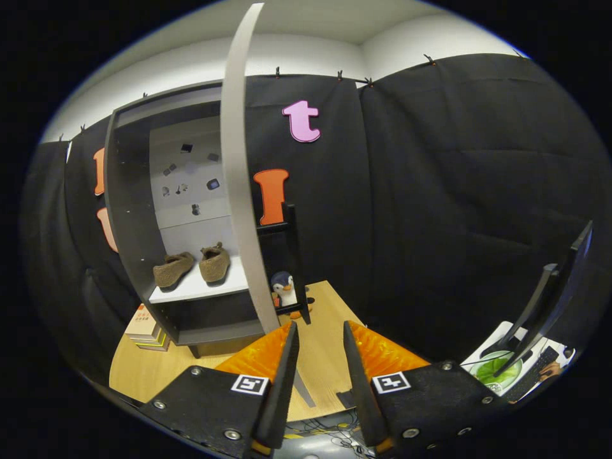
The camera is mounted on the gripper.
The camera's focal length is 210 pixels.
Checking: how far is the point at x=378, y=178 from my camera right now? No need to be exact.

The depth is 95 centimeters.

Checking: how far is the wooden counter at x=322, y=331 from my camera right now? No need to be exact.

The depth is 68 centimeters.

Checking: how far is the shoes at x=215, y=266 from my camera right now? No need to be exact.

The depth is 52 centimeters.

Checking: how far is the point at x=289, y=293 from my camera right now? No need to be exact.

The depth is 79 centimeters.

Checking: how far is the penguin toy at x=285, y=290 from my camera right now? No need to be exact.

The depth is 78 centimeters.

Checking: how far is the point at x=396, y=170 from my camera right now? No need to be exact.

The depth is 86 centimeters.

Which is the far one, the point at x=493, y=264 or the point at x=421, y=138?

That's the point at x=421, y=138.

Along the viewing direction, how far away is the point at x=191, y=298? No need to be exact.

That's 47 centimeters.

